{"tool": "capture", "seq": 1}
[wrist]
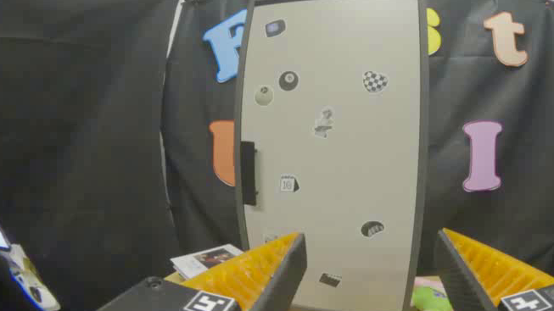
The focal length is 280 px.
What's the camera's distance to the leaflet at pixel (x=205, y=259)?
85.8 cm
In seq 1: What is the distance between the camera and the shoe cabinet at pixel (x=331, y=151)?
50.8 cm
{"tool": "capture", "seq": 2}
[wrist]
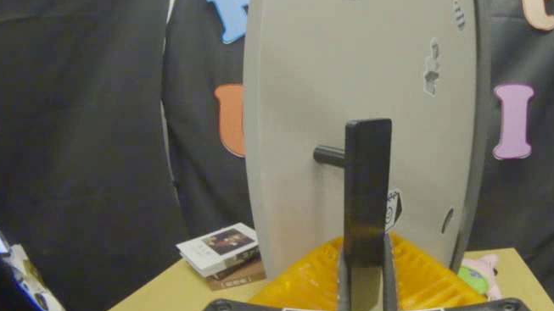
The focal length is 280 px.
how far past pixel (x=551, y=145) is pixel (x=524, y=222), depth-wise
10.5 cm
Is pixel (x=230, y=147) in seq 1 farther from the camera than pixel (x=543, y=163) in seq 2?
yes
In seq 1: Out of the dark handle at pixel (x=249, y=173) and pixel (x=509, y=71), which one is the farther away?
pixel (x=509, y=71)
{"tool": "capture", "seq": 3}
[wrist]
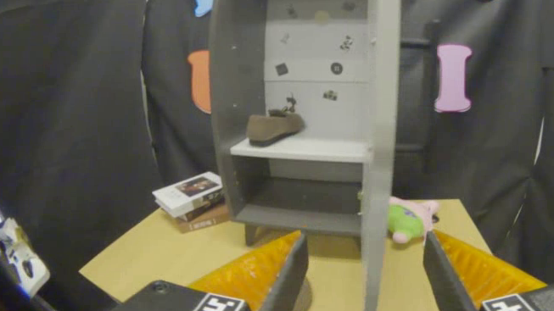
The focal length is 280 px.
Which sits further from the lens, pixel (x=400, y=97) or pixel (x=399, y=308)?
pixel (x=400, y=97)
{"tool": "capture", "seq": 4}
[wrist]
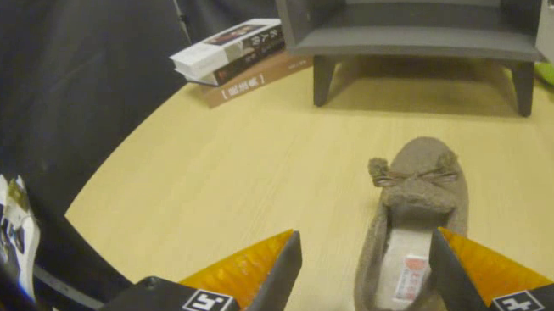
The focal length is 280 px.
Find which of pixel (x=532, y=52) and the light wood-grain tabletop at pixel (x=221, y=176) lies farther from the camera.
the light wood-grain tabletop at pixel (x=221, y=176)
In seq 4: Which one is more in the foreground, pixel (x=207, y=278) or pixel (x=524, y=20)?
pixel (x=207, y=278)
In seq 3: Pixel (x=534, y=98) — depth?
73.0 cm
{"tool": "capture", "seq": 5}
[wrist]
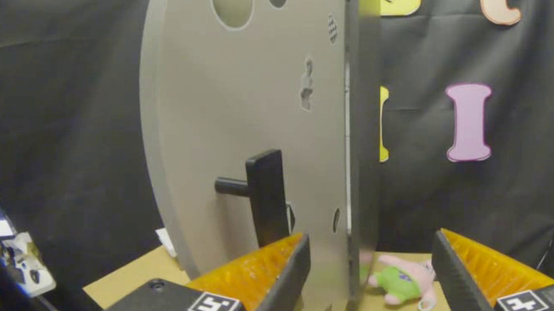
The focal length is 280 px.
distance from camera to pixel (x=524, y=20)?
55.8 cm
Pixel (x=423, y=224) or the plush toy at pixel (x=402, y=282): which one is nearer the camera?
the plush toy at pixel (x=402, y=282)
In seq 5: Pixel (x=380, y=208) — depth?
96.2 cm
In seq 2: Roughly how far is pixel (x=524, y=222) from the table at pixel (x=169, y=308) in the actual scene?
128.3 cm
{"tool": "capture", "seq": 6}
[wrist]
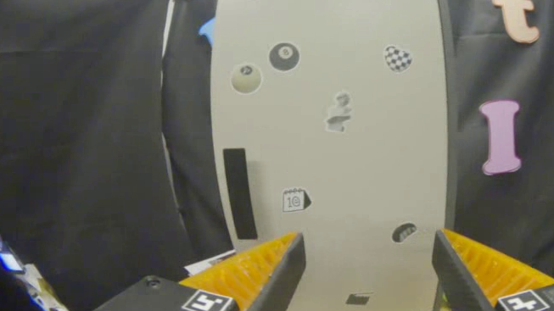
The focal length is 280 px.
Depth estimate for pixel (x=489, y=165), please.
76.0 cm
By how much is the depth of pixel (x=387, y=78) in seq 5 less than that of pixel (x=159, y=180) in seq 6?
29.4 cm
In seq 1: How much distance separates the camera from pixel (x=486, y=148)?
79.8 cm
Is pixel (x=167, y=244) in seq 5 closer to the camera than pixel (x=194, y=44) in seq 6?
yes
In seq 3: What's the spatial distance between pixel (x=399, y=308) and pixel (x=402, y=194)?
71.5 cm
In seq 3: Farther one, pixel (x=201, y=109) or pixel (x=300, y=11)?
pixel (x=201, y=109)
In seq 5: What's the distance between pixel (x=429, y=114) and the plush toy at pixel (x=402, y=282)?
61.9 cm
